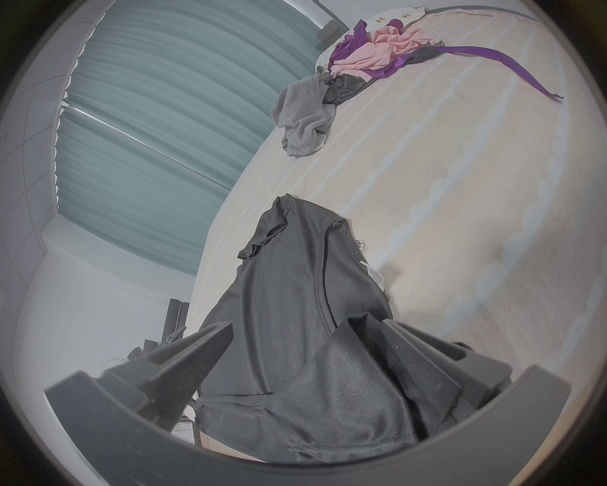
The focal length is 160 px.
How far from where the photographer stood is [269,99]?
3.627 feet

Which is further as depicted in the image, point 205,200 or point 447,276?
point 205,200

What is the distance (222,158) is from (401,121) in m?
1.600

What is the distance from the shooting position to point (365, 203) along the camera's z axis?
0.174m

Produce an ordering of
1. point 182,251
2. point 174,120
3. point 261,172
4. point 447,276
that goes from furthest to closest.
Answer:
point 182,251 → point 174,120 → point 261,172 → point 447,276

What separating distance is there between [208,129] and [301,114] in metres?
1.380

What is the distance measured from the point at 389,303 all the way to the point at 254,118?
5.334 ft

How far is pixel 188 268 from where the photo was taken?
220.9 cm

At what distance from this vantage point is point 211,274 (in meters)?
0.609

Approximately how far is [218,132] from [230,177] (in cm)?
44.8

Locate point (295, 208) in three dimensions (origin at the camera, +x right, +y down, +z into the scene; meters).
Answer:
(-0.013, -0.053, 0.254)

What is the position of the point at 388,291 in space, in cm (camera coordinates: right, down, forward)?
(7.0, 4.0, 12.2)

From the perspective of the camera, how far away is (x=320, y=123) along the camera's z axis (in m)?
0.299

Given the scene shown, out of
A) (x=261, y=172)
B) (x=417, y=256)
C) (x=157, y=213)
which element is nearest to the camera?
(x=417, y=256)

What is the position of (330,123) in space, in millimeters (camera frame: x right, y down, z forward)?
(63, -273, 323)

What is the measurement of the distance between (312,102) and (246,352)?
1.683 ft

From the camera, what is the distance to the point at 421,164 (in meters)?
0.134

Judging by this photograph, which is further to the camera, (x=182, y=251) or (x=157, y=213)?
(x=182, y=251)

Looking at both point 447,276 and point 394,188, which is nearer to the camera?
point 447,276

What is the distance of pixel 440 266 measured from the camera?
3.82 inches

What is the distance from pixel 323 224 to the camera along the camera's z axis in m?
0.193

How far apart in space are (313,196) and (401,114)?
0.184 metres

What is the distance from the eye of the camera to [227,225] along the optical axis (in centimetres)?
71.3
